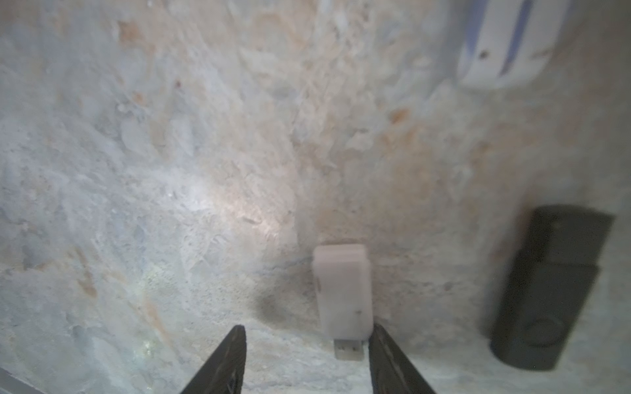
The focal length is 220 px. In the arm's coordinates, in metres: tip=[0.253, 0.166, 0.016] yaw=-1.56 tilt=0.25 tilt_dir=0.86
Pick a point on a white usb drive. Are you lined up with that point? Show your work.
White usb drive: pixel (342, 289)
Where the gripper would land: (310, 323)
Gap right in the picture ~ 0.013 m
Gap up in the picture ~ 0.025 m
Picture right, in the arm's axes = (cos(yaw), sin(yaw)) = (cos(-1.56), sin(-1.56)) = (0.011, -1.000)
Picture up, in the arm's axes = (-sin(yaw), cos(yaw)) = (1.000, 0.011)
Move = gap right * picture right + gap up * picture up = 0.013 * (0.011, -1.000) + 0.025 * (1.000, 0.011) = (0.025, -0.013) m
New position = tip + move = (0.253, 0.166) + (0.025, -0.013) = (0.278, 0.153) m
Length of the move = sqrt(0.025**2 + (-0.013)**2) = 0.028 m
Lined up (within 0.02 m)? 0.028 >= 0.02, so no
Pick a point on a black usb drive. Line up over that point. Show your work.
Black usb drive: pixel (546, 283)
Where the gripper would land: (310, 323)
Gap right in the picture ~ 0.075 m
Gap up in the picture ~ 0.036 m
Picture right, in the arm's axes = (cos(yaw), sin(yaw)) = (cos(-1.56), sin(-1.56)) = (0.011, -1.000)
Picture up, in the arm's axes = (-sin(yaw), cos(yaw)) = (1.000, 0.011)
Move = gap right * picture right + gap up * picture up = 0.075 * (0.011, -1.000) + 0.036 * (1.000, 0.011) = (0.037, -0.075) m
New position = tip + move = (0.253, 0.166) + (0.037, -0.075) = (0.290, 0.091) m
Length of the move = sqrt(0.037**2 + (-0.075)**2) = 0.084 m
Lined up before the move (within 0.02 m)? 0.084 >= 0.02, so no
